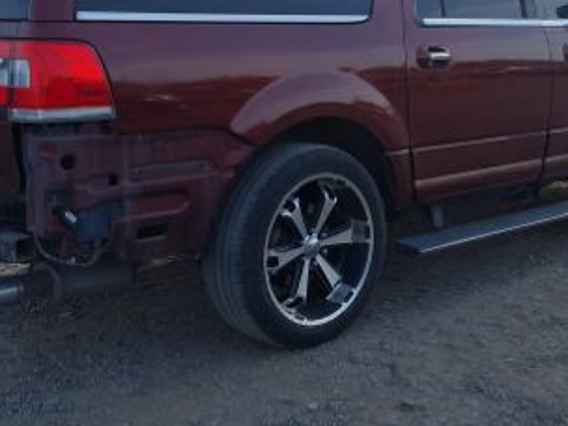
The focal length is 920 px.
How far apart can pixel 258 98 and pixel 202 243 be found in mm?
625

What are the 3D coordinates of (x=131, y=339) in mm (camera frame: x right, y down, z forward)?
(-684, 563, 4246)

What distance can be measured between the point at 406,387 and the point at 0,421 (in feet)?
5.06

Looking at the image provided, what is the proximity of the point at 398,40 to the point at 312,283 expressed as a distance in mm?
1180

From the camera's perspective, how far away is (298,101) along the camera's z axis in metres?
3.80

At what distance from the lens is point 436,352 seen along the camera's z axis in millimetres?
4033

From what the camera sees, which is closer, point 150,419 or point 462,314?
point 150,419

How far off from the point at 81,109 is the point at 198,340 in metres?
1.39

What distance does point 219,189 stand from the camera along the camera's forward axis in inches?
144

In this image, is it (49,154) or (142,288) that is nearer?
(49,154)

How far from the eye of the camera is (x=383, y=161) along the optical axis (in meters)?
4.31

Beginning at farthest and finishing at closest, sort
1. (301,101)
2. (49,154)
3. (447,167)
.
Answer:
1. (447,167)
2. (301,101)
3. (49,154)

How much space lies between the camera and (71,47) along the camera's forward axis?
125 inches

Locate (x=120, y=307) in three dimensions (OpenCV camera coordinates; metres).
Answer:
(-0.80, 0.46, 4.61)

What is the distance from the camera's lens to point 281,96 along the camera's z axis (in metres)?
3.76

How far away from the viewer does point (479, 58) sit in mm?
4542

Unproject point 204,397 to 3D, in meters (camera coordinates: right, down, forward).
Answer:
(-0.31, 0.71, 3.67)

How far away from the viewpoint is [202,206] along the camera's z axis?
362cm

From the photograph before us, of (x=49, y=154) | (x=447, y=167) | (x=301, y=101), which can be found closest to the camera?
(x=49, y=154)

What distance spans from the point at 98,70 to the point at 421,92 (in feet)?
5.56

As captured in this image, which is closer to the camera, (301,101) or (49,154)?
(49,154)

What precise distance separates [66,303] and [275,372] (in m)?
1.37

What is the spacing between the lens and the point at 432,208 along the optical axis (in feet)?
15.2
